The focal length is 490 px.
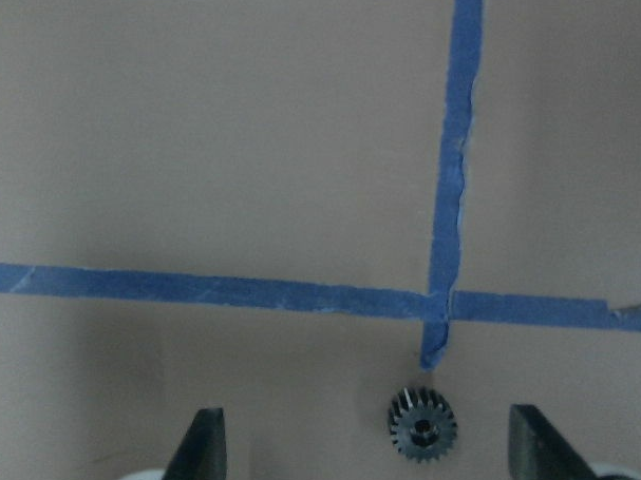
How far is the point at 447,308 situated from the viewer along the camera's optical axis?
16.4 cm

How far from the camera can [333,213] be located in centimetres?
15.6

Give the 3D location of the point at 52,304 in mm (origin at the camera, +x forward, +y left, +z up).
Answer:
(168, 90, -22)

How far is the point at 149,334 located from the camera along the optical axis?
0.168 m

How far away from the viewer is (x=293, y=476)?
17.3 cm

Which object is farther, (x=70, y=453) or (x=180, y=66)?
(x=70, y=453)

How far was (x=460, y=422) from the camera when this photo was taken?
170 mm

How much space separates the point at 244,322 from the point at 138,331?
36mm

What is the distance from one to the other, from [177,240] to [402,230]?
0.072m

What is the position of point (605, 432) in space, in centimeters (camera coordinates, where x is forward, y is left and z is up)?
(16.7, -9.9, -6.7)

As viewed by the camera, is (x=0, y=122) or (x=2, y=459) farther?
(x=2, y=459)

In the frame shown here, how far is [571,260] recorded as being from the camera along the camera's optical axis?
15.7 cm

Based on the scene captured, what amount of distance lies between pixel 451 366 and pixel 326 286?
2.00 inches

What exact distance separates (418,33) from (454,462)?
0.469 ft

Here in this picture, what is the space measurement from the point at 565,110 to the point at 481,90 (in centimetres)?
2.7

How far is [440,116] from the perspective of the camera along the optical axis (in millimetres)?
151

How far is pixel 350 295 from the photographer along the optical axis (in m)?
0.164

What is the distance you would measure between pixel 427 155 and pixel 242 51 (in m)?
0.064

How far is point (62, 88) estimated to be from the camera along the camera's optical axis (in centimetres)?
15.2

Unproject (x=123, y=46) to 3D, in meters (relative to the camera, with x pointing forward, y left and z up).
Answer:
(0.149, 0.059, 0.058)
